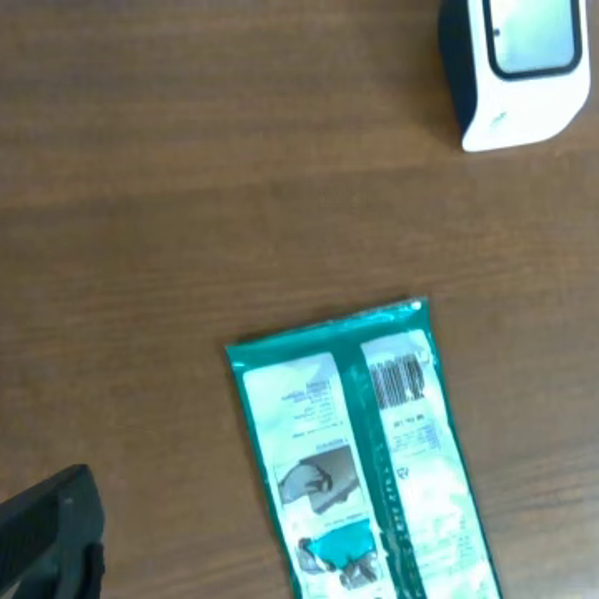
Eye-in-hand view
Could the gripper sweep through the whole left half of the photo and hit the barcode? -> No.
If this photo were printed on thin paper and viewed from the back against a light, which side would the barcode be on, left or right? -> Left.
